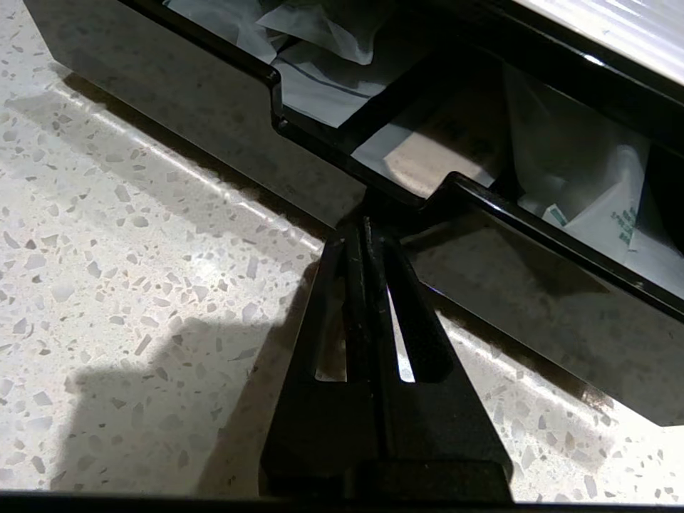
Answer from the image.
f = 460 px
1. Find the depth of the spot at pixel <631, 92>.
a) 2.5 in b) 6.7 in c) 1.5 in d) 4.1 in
d
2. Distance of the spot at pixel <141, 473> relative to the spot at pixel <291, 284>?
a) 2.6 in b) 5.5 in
a
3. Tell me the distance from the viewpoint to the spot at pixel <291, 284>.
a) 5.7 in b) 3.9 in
a
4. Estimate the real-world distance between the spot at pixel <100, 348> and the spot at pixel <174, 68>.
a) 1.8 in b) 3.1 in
b
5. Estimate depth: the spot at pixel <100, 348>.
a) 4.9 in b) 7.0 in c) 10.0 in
a
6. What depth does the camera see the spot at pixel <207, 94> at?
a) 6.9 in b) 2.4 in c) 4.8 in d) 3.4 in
c
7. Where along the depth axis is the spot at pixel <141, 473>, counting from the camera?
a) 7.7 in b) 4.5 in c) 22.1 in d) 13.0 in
b
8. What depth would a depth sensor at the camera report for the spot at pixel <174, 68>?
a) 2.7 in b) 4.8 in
b
